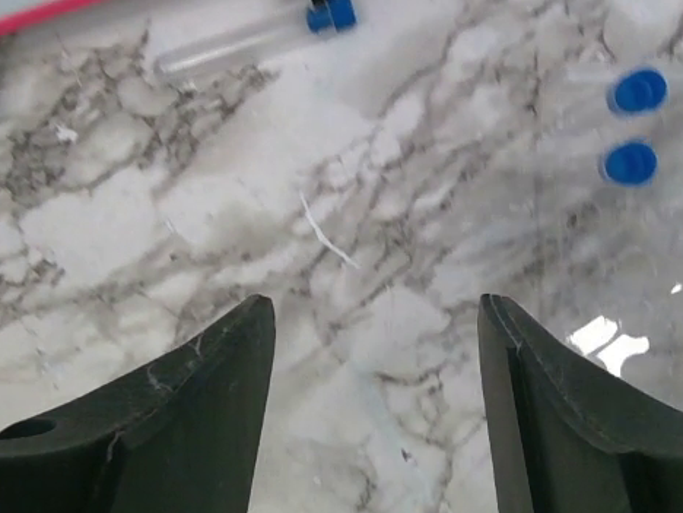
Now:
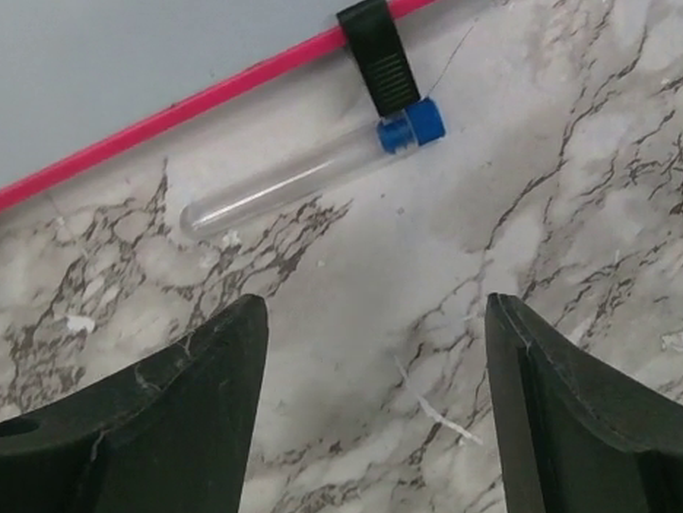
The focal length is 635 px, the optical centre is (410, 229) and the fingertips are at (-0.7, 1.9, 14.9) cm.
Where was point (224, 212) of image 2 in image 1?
[187, 63]
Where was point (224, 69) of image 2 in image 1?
out of view
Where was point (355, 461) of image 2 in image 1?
[259, 268]
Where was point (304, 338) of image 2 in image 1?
[234, 167]
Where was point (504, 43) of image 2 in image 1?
out of view
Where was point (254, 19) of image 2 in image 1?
out of view
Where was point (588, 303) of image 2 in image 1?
[453, 169]
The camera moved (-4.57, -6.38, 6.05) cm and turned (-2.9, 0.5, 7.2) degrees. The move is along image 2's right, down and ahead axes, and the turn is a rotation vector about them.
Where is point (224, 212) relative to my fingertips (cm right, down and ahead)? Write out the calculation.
Same point in image 1: (187, 63)
Lens distortion: small
With the camera's turn undone = (187, 63) rotated by (2.9, -0.5, -7.2) degrees = (156, 58)
Disparity in y = 58 - 212 = -154 px
Pixels from centre = 58 - 229 = -171 px
Depth = (focal length * move down - pixels from centre * move ahead) / disparity = (635 * (-6.38) - (-171) * 6.05) / (-154) = (-4051.3 - (-1034.55)) / (-154) = -3016.75 / (-154) = 19.6 cm
Right of the camera = (x - centre x) * depth / focal length = (224 - 410) * 19.6 / 635 = -5.7 cm
Down from the camera = (y - centre y) * depth / focal length = (212 - 229) * 19.6 / 635 = -0.5 cm
Offset = (right, down, depth) - fingertips = (-5.7, -0.5, 19.6) - (-0.7, 1.9, 14.9) = (-5.0, -2.4, 4.7) cm
Would closing now pinch that exact spot? no
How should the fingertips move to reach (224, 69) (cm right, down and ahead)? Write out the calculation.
Same point in image 1: out of view, so can't triangulate
Estimated depth: about 16.3 cm
Right of the camera = (x - centre x) * depth / focal length = (224 - 410) * 16.3 / 635 = -4.8 cm
Down from the camera = (y - centre y) * depth / focal length = (69 - 229) * 16.3 / 635 = -4.1 cm
Offset = (right, down, depth) - fingertips = (-4.8, -4.1, 16.3) - (-0.7, 1.9, 14.9) = (-4.1, -6.0, 1.4) cm
Would closing now pinch that exact spot? no
